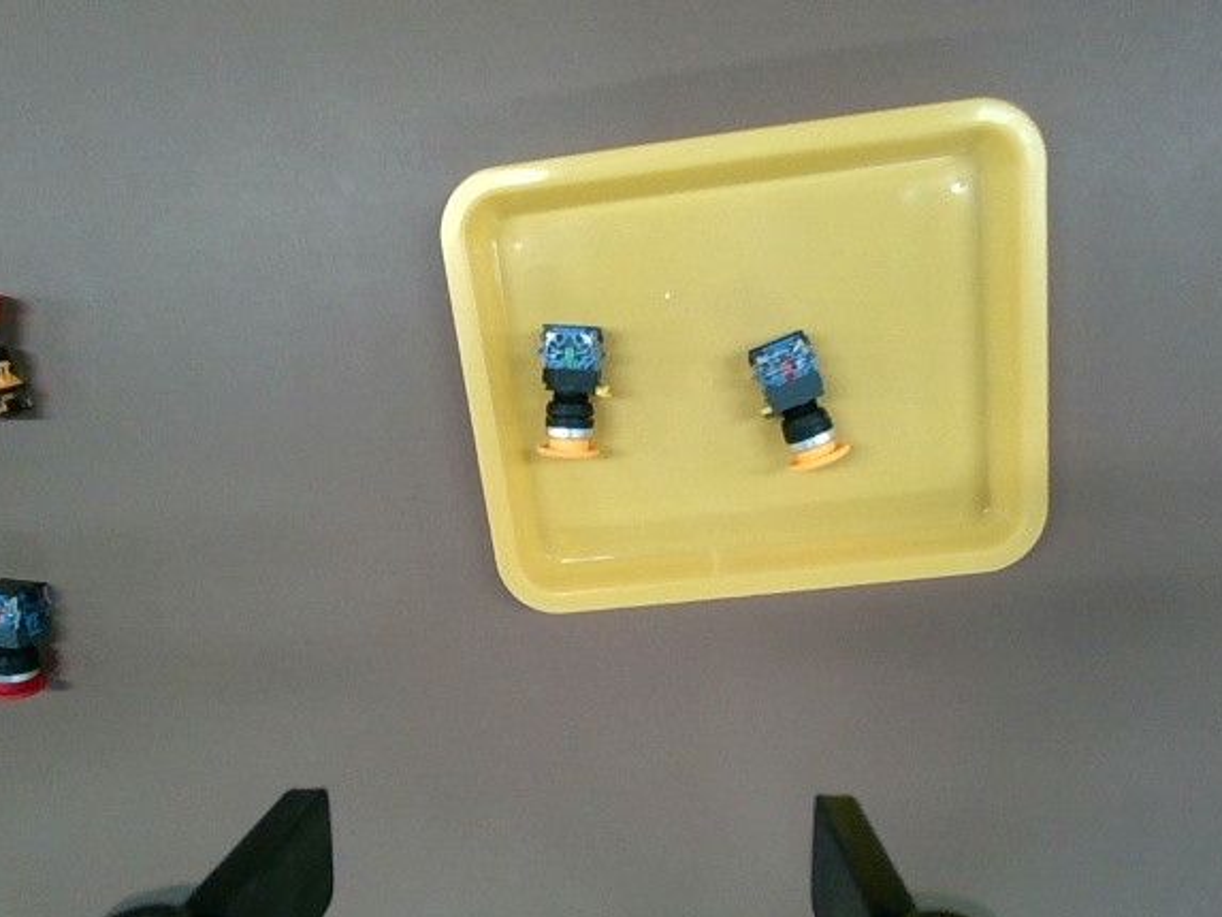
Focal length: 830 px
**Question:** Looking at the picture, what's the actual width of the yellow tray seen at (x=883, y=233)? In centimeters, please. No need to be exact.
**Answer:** 33 centimeters

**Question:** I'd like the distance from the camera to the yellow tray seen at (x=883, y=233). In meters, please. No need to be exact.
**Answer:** 0.48 meters

